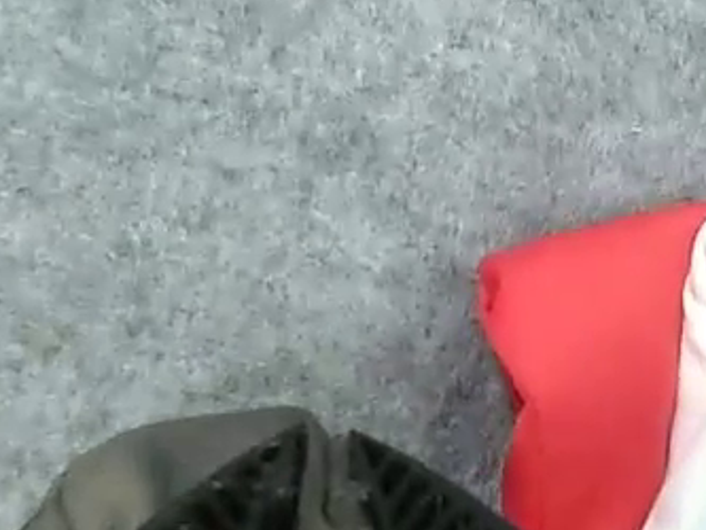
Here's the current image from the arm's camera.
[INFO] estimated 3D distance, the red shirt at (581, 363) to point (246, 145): 3 in
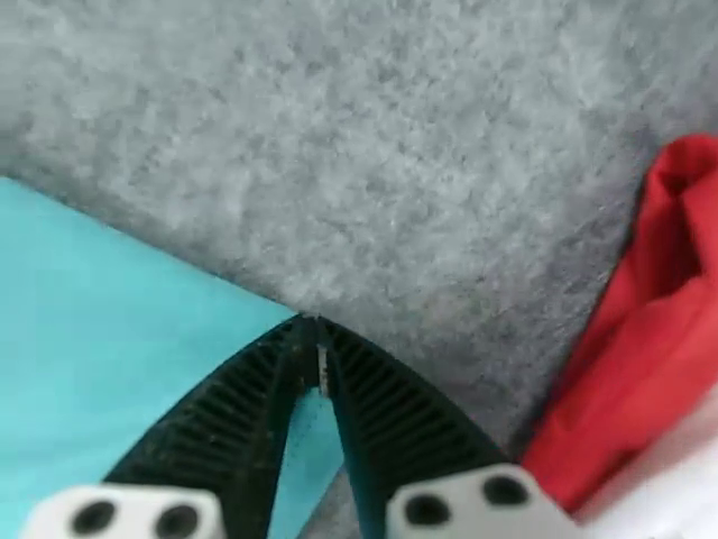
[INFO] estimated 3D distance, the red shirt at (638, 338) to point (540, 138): 2 in
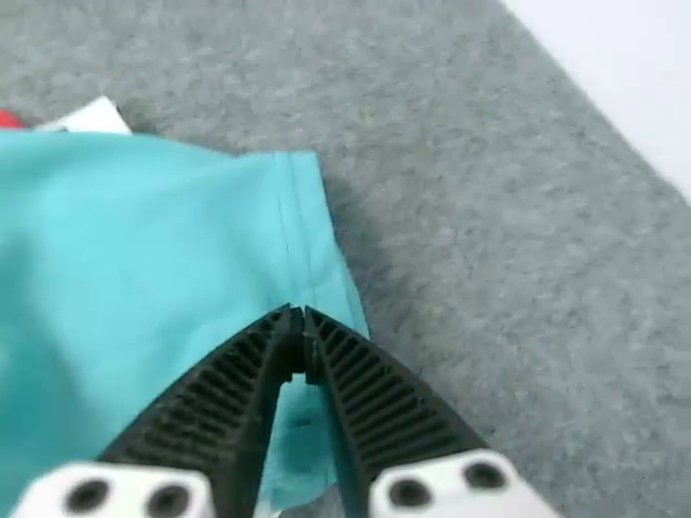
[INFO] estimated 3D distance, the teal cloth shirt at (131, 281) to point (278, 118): 4 in
